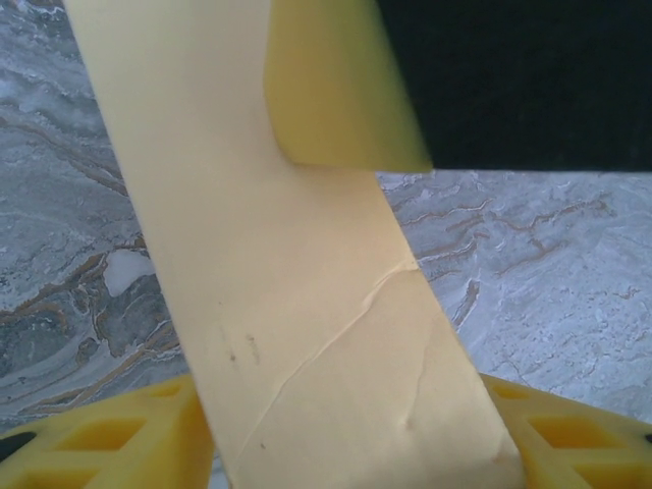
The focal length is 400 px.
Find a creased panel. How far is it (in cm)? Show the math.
Pixel: (305, 306)
Endpoints: (162, 290), (391, 209)
Span in the image = √((391 − 162)² + (290 − 209)²) = 243 px
True span ≈ 4.1 cm
Depth = focal length × true span ÷ span in the image = 400 × 4.1 ÷ 243 = 6.7 cm
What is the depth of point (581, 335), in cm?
19.0
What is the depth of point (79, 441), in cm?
6.6
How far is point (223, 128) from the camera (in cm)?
7.1
